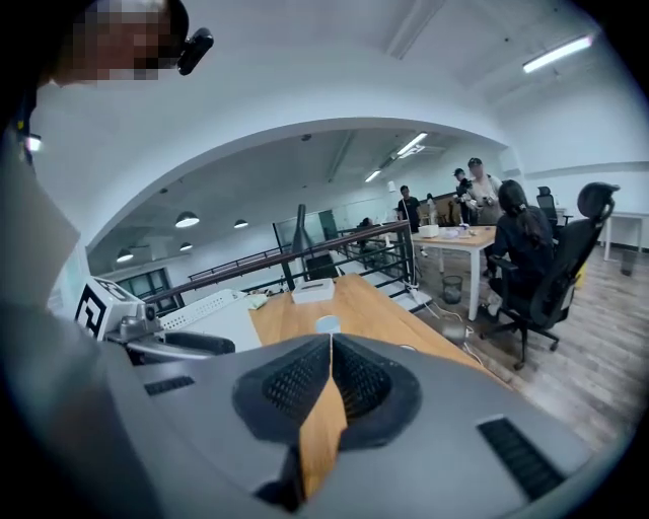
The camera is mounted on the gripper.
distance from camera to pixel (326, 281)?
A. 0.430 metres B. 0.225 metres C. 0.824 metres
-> C
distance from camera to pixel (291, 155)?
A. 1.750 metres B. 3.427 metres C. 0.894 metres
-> B
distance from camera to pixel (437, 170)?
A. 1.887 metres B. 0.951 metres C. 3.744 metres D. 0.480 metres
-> C
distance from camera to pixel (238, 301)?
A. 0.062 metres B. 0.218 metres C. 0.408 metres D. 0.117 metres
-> C
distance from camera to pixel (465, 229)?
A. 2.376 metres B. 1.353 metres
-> B
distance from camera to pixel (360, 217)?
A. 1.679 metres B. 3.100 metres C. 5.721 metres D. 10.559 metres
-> C
